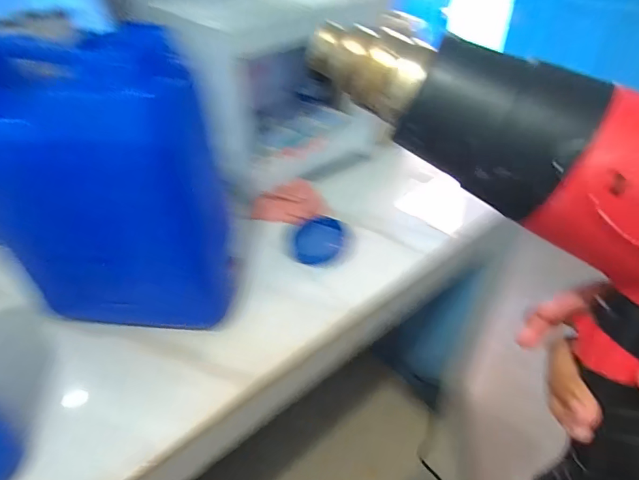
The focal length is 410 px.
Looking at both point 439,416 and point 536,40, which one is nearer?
point 439,416

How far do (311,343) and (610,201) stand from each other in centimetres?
51.7

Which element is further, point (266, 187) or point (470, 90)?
point (266, 187)

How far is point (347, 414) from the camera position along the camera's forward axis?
1.345 metres

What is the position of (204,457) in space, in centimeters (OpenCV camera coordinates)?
(-16.2, 30.5, 56.8)

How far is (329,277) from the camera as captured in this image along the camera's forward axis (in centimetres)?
71.6

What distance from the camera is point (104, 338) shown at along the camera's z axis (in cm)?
64.0

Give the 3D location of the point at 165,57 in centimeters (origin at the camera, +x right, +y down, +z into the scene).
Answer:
(-18.9, -22.3, 49.8)

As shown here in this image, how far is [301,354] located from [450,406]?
71.2 centimetres

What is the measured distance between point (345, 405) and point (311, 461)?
0.202 m

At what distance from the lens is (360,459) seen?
131.5cm

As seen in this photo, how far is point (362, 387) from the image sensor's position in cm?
135.5

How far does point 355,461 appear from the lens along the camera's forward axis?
1.313 meters

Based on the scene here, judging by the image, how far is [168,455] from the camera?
0.526 metres

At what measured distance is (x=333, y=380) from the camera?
1.360m

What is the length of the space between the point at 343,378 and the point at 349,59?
129.7 centimetres

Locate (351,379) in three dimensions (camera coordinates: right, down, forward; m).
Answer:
(0.106, 0.467, 1.361)

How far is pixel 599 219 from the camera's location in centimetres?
15.4

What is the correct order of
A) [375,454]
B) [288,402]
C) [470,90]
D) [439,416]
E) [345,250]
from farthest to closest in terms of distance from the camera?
[375,454] → [439,416] → [345,250] → [288,402] → [470,90]

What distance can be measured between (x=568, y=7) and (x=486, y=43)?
489 mm

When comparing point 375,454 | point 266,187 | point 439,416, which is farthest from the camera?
point 375,454

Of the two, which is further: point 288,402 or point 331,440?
point 331,440

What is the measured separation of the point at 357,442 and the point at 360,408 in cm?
10.8
